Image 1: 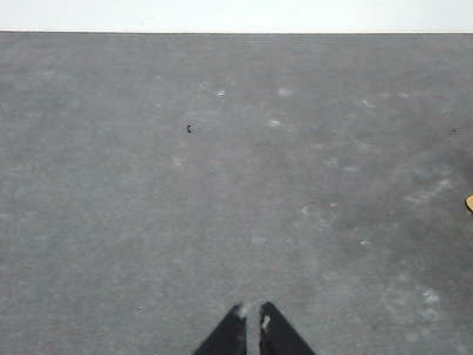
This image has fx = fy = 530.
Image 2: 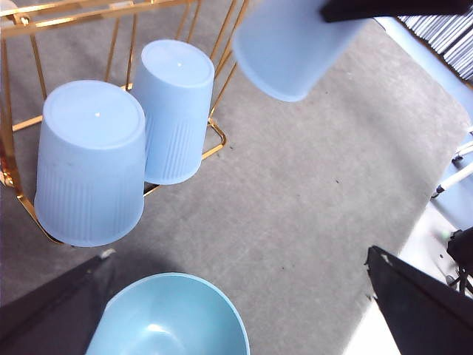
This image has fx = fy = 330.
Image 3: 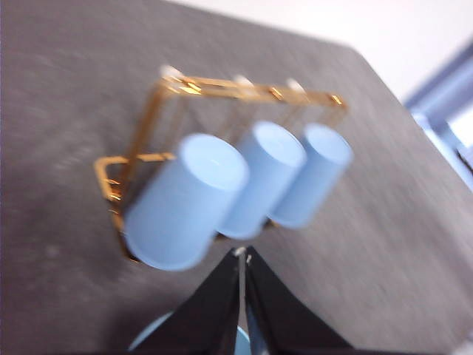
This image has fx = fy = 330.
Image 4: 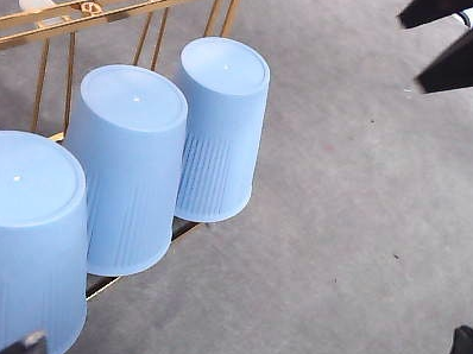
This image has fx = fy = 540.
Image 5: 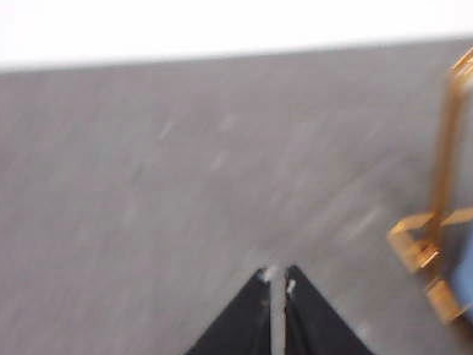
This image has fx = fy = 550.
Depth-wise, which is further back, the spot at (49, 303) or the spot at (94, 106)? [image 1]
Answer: The spot at (94, 106).
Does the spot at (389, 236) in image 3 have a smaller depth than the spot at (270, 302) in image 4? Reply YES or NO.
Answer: NO.
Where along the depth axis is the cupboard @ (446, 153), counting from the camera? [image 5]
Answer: ~33.4 centimeters.
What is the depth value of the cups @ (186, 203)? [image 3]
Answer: ~25.5 centimeters.
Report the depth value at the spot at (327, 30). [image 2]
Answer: ~17.9 centimeters.
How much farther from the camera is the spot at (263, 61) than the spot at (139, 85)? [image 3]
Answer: ~23.0 centimeters.
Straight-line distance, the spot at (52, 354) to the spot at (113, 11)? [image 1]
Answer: ~51.9 centimeters.
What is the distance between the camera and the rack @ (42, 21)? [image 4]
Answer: ~27.1 centimeters.
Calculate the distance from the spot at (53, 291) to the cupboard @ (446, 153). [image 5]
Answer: ~28.3 centimeters.
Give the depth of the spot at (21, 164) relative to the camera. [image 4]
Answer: ~23.7 centimeters.
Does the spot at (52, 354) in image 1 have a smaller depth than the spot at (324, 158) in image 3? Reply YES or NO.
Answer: YES.
